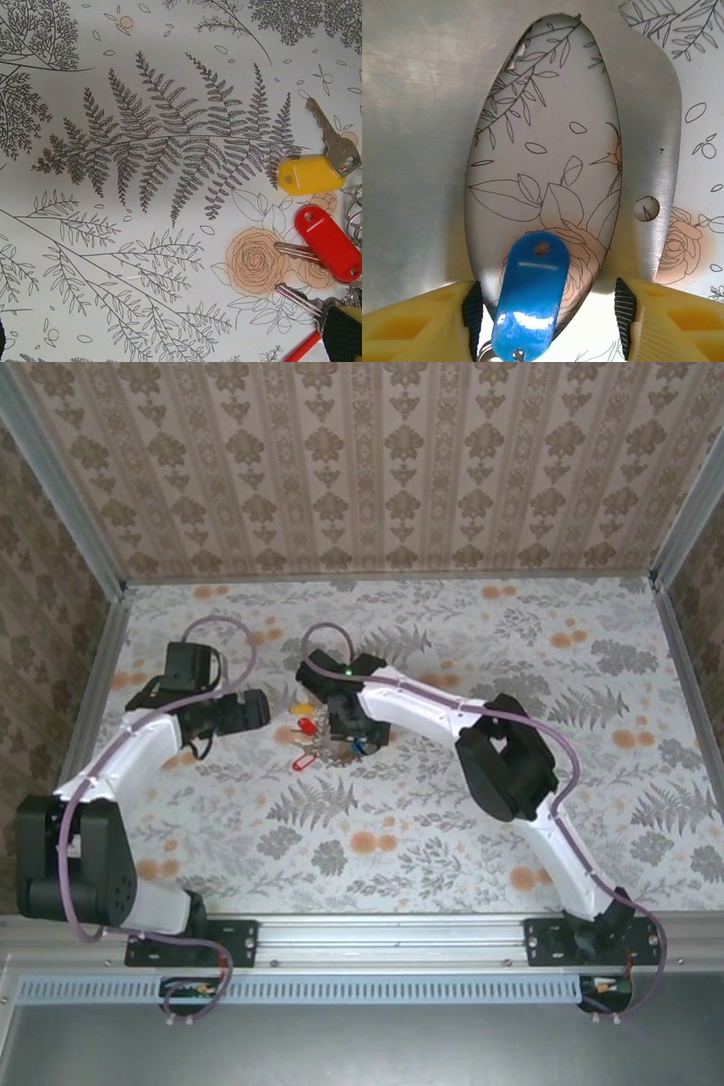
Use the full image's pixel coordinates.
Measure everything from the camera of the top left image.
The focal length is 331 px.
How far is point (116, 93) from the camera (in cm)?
18.8
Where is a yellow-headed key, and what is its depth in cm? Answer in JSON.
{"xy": [310, 175], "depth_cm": 19.5}
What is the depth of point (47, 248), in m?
0.18
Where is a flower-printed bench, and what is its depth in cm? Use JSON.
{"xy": [11, 212], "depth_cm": 17.5}
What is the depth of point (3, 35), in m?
0.18
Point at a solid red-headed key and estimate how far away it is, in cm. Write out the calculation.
Position in the image: (329, 242)
Endpoints: (300, 209), (358, 278)
Apparent span = sqrt((358 - 300)**2 + (278 - 209)**2) = 90 px
Real span ~ 5.1 cm
Distance = focal length * real span / apparent span = 331 * 5.1 / 90 = 18.8 cm
